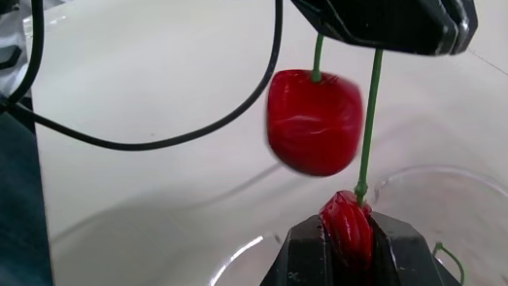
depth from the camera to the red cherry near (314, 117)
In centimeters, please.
Somewhere near 9.3 cm.
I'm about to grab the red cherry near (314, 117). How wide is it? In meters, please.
It measures about 0.024 m.
